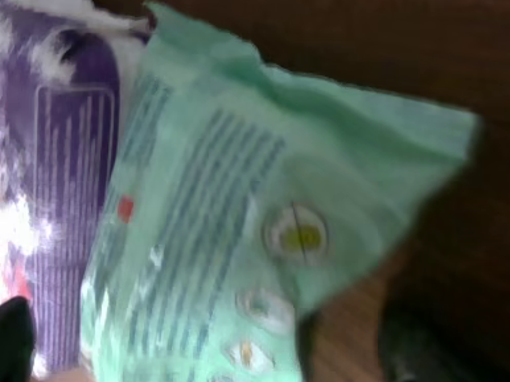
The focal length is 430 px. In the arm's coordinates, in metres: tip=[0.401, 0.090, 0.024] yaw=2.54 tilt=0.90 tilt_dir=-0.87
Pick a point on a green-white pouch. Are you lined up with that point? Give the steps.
Green-white pouch: pixel (283, 167)
Spot straight below the gripper: (204, 321)
Gap right in the image ~ 0.019 m
Gap up in the image ~ 0.038 m
Image right, in the arm's axes = (cos(yaw), sin(yaw)) = (cos(2.54), sin(2.54)) = (-0.824, 0.566)
Image up, in the arm's axes = (-sin(yaw), cos(yaw)) = (-0.566, -0.824)
Move = gap right * image right + gap up * image up = 0.019 * (-0.824, 0.566) + 0.038 * (-0.566, -0.824) = (-0.037, -0.021) m
Target = tip + move = (0.401, 0.090) + (-0.037, -0.021) = (0.364, 0.069) m
Distance to move = sqrt((-0.037)**2 + (-0.021)**2) = 0.043 m
Lined up (within 0.02 m)? 0.043 >= 0.02, so no
